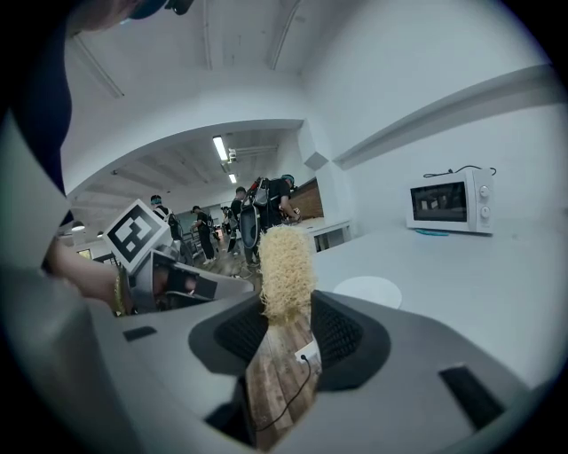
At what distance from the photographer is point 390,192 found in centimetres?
103.7

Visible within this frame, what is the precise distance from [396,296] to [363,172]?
1.435 meters

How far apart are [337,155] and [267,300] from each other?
1685 mm

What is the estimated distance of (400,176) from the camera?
902 millimetres

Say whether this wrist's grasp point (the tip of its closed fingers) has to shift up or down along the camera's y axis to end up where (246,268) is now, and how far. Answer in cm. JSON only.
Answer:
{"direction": "down", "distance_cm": 85.0}

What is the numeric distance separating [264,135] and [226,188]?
289.3cm

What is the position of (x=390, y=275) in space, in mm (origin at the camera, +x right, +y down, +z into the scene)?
(282, 135, 298)

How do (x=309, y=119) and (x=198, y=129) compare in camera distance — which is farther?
(x=309, y=119)

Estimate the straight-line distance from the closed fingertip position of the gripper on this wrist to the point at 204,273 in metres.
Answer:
0.088

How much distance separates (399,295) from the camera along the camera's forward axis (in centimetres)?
20.8

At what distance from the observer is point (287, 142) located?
9.046 feet

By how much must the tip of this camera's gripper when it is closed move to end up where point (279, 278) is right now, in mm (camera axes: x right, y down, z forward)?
(1, -11, -4)

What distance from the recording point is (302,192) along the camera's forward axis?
3.014 m

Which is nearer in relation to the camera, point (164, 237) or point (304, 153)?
point (164, 237)

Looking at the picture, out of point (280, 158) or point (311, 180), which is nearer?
point (311, 180)

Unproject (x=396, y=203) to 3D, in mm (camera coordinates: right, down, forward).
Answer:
(990, -202, 1009)

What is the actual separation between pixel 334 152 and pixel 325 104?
645 millimetres

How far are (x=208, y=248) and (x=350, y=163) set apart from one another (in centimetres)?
390.1

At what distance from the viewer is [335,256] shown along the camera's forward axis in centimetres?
52.5

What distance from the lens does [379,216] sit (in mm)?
1227

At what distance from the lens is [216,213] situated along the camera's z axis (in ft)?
16.597

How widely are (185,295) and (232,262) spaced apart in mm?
3430

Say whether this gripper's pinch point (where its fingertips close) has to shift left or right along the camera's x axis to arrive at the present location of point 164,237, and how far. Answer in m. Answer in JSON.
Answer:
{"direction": "left", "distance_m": 0.133}

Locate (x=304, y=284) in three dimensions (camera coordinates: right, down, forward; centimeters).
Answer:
(1.5, 4.8, 10.4)

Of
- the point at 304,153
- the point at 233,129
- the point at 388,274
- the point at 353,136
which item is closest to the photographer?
the point at 388,274

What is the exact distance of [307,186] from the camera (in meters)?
2.711

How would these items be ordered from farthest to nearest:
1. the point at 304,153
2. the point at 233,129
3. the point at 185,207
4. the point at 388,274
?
1. the point at 185,207
2. the point at 304,153
3. the point at 233,129
4. the point at 388,274
